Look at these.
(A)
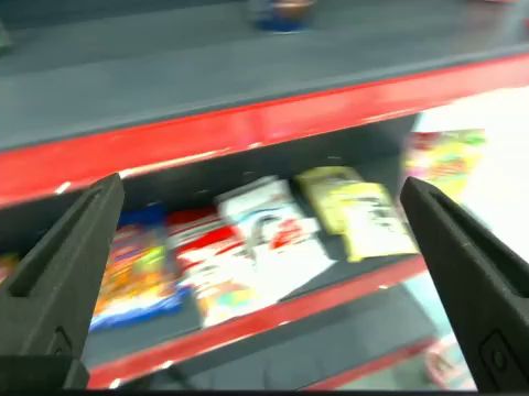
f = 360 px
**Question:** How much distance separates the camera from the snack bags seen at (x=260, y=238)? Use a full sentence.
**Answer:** The snack bags seen at (x=260, y=238) sits 684 mm from the camera.

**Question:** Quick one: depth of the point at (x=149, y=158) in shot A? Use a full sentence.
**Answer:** Seen from the camera, the point at (x=149, y=158) in shot A lies at a depth of 316 mm.

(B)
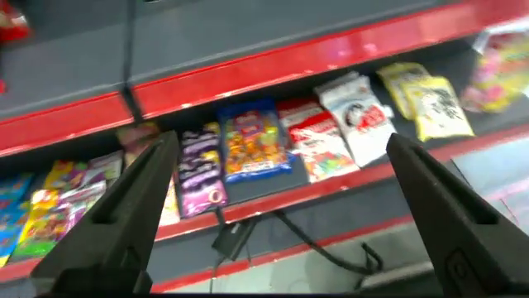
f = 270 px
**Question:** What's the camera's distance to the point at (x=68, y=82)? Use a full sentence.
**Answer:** The range from the camera to the point at (x=68, y=82) is 324 mm.

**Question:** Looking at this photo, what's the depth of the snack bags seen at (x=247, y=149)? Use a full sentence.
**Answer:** The snack bags seen at (x=247, y=149) lies at roughly 685 mm from the camera.

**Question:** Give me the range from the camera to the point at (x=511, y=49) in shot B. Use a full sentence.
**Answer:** The distance from the camera to the point at (x=511, y=49) in shot B is 595 mm.

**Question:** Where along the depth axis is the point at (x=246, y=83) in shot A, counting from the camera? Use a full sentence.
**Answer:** From where the picture was taken, the point at (x=246, y=83) in shot A is about 360 mm away.

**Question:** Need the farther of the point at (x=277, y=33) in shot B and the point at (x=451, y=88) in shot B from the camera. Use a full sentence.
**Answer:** Depth comparison of the point at (x=277, y=33) in shot B and the point at (x=451, y=88) in shot B: the farther is the point at (x=451, y=88) in shot B.

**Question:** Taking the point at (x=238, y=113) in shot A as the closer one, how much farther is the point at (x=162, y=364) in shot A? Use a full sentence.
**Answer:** How much farther the point at (x=162, y=364) in shot A is than the point at (x=238, y=113) in shot A from the camera: 258 mm.

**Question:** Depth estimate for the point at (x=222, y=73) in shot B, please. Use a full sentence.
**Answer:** From the lens, the point at (x=222, y=73) in shot B is about 314 mm away.

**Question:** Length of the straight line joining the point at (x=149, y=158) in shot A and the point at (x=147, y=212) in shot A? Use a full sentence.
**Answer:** Measured point to point, the point at (x=149, y=158) in shot A and the point at (x=147, y=212) in shot A are 453 mm apart.

